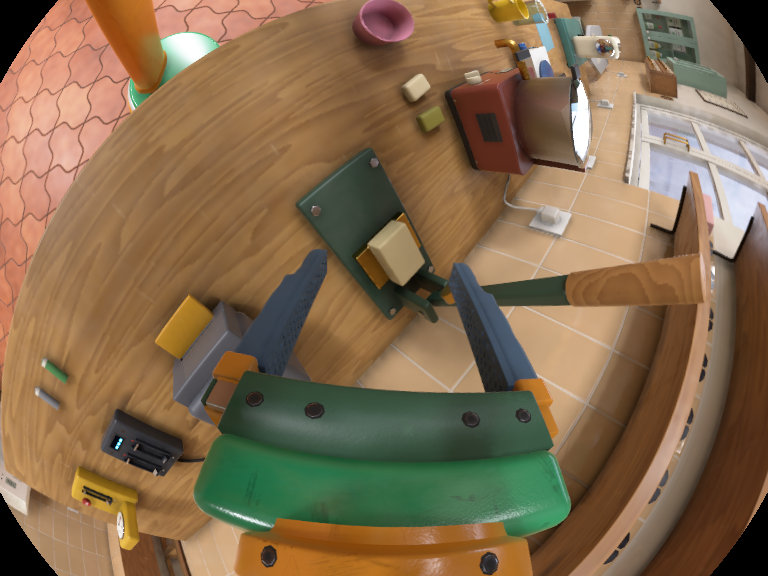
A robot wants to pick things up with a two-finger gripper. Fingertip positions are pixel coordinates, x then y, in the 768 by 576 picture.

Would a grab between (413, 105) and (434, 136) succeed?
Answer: Yes

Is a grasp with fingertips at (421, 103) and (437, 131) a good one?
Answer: Yes

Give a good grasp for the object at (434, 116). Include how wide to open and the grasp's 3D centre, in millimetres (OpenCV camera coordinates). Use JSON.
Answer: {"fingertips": [[421, 105], [433, 132]], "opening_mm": 53, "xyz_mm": [72, -279, 367]}

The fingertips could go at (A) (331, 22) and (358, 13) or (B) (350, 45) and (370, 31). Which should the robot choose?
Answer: B

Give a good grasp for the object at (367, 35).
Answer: [[340, 35], [367, 24]]

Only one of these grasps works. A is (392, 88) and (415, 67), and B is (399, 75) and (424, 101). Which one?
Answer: B

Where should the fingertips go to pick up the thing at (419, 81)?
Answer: [[403, 75], [421, 100]]

